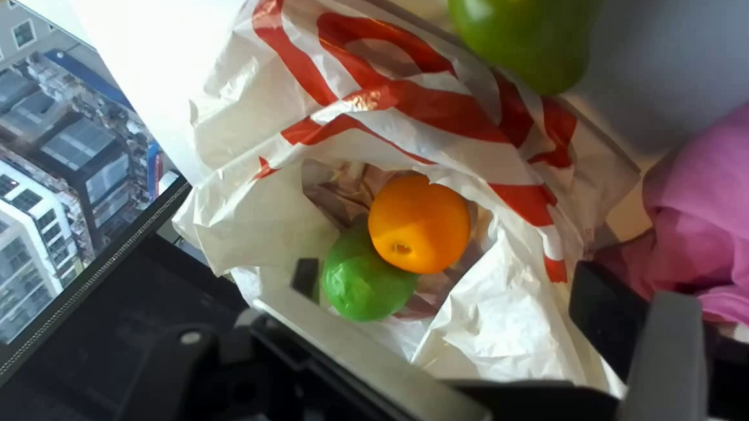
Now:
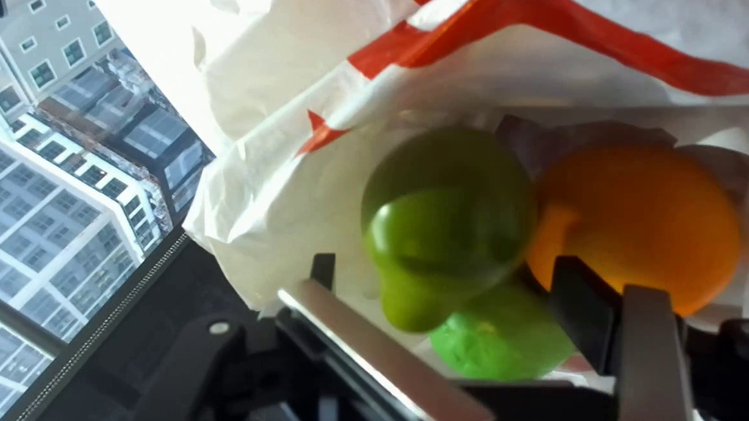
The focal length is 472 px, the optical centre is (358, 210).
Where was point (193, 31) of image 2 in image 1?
[189, 101]
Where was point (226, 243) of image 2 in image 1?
[207, 227]
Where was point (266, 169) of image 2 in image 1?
[233, 185]
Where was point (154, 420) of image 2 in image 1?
on the gripper
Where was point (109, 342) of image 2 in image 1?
[45, 341]
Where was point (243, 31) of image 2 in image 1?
[223, 108]
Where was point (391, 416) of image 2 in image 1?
on the gripper
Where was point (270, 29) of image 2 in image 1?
[239, 109]
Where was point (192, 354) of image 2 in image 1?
on the gripper
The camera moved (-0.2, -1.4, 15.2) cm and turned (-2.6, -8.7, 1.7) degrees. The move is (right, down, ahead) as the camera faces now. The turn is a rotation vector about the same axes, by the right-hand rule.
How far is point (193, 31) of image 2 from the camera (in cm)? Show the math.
In image 1: (189, 101)
Lens distortion: small
Corrected for the turn = (189, 101) rotated by (2.6, 8.7, -1.7) degrees = (262, 87)
Shift in x = 262 - 193 = 69 px
Pixels from centre = 262 - 358 = -96 px
Depth = (focal length * move right - pixels from centre * move ahead) / shift = (472 * (-0.2) - (-96) * 15.2) / 69 = (-94.4 - (-1459.2)) / 69 = 1364.8 / 69 = 19.8 cm
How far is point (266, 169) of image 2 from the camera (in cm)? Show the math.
In image 1: (233, 185)
Lens distortion: small
Corrected for the turn = (233, 185) rotated by (2.6, 8.7, -1.7) degrees = (306, 167)
Shift in x = 306 - 266 = 40 px
Pixels from centre = 306 - 358 = -52 px
Depth = (focal length * move right - pixels from centre * move ahead) / shift = (472 * (-0.2) - (-52) * 15.2) / 40 = (-94.4 - (-790.4)) / 40 = 696 / 40 = 17.4 cm
